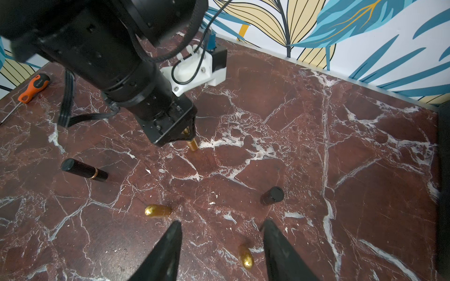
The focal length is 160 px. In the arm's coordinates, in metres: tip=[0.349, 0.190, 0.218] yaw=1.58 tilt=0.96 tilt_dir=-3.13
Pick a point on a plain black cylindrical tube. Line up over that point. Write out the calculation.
Plain black cylindrical tube: pixel (273, 196)
Going straight down, the gripper lands at: (222, 229)
Gap right in the image: about 0.071 m
Gap up in the image: about 0.038 m
Image right, in the arm's axes = (cos(yaw), sin(yaw)) = (cos(1.58), sin(1.58)) = (-0.009, 1.000)
Image up, in the arm's axes = (-sin(yaw), cos(yaw)) = (-1.000, -0.009)
Move = gap right * image right + gap up * image up = 0.071 * (-0.009, 1.000) + 0.038 * (-1.000, -0.009) = (-0.039, 0.071) m
Goal = tip + move = (0.349, 0.190) + (-0.039, 0.071) = (0.310, 0.261) m
Length of the move = sqrt((-0.039)^2 + 0.071^2) = 0.081 m
Lined up before the move (within 0.02 m)? 0.081 >= 0.02, so no
